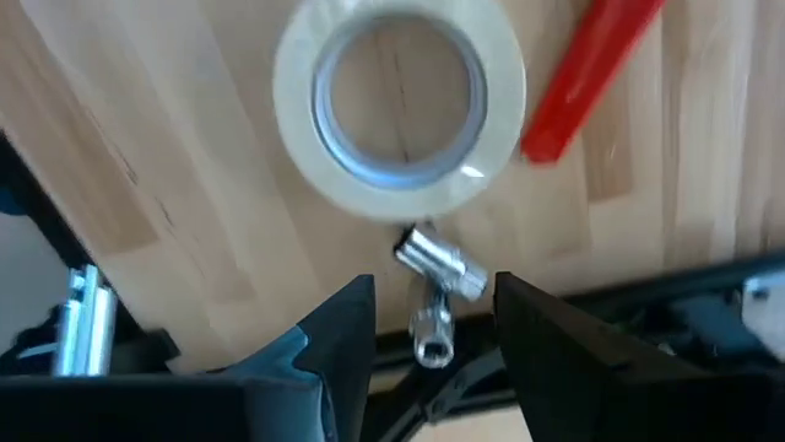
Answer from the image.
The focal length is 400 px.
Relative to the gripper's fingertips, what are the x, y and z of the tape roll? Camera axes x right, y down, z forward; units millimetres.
(-12, -83, 108)

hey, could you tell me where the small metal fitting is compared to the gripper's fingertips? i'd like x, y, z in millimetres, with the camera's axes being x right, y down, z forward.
(11, 10, 129)

